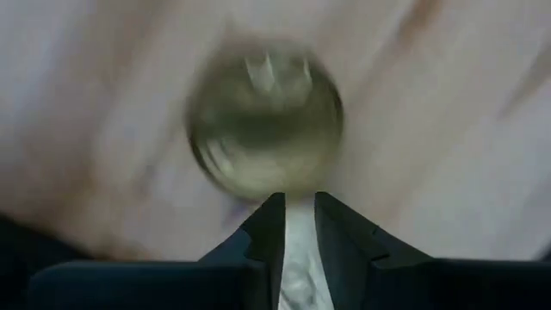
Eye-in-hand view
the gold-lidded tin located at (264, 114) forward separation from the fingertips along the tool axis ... 3.0in.
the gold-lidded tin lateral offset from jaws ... Left by 0.7in.
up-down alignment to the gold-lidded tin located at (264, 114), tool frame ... Up by 0.8in.
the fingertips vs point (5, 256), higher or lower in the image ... Higher.
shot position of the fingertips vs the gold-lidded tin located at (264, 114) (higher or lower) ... Lower.
